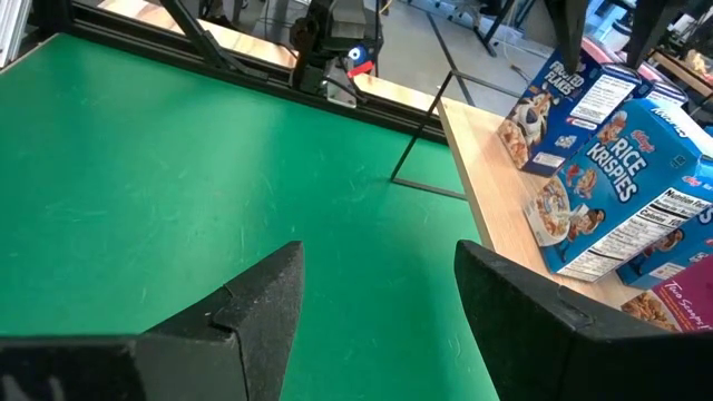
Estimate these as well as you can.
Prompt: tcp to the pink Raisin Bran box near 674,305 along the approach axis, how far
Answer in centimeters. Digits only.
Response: 9.1

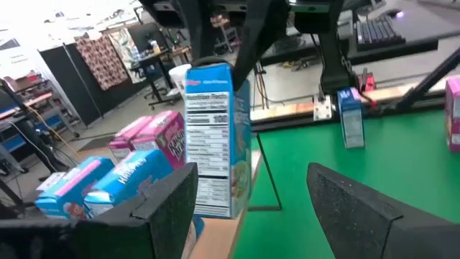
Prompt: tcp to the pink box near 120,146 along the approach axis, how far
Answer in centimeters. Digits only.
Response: 19.1

